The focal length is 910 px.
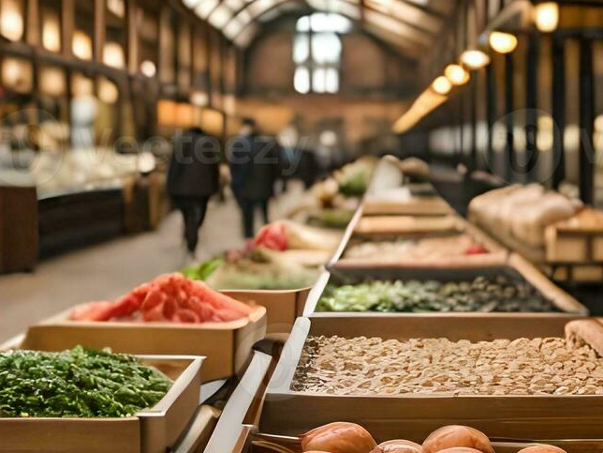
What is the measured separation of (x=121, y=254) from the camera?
11779 mm

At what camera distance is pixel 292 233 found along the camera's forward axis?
6101 millimetres

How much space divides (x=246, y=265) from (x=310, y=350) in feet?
6.42

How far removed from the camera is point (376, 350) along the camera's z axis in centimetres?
278

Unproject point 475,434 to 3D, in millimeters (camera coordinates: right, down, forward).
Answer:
(344, 409, 1812)

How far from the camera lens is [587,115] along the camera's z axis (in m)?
8.92

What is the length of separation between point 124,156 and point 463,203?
6310 millimetres

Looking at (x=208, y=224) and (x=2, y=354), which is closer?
(x=2, y=354)

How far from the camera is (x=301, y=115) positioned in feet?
114

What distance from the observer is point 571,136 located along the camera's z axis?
11134 mm

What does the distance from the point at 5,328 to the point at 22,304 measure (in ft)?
3.97

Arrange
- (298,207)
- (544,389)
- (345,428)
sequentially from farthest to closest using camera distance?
1. (298,207)
2. (544,389)
3. (345,428)

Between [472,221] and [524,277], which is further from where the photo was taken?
[472,221]

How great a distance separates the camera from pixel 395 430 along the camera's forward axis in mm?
1980

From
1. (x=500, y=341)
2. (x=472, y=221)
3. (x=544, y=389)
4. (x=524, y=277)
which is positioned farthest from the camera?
(x=472, y=221)

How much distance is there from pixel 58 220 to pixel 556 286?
8.48m

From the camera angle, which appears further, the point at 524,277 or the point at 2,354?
the point at 524,277

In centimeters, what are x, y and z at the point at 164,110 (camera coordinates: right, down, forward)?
(-308, -262, 2053)

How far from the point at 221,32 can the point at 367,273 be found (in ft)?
83.2

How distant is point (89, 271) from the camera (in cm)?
1004

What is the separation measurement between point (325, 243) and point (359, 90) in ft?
96.1

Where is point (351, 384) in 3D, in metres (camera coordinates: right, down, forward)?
(0.13, 0.41, 2.38)

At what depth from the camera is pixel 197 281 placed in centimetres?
338
